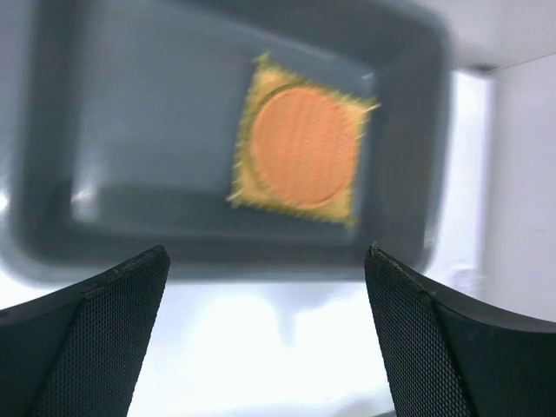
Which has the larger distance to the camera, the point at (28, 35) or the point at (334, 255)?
The point at (334, 255)

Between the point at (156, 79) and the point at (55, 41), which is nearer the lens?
The point at (55, 41)

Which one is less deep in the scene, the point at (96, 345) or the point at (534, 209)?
The point at (96, 345)

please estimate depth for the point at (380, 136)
57.1 cm

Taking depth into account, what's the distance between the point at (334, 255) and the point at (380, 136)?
21.7 cm

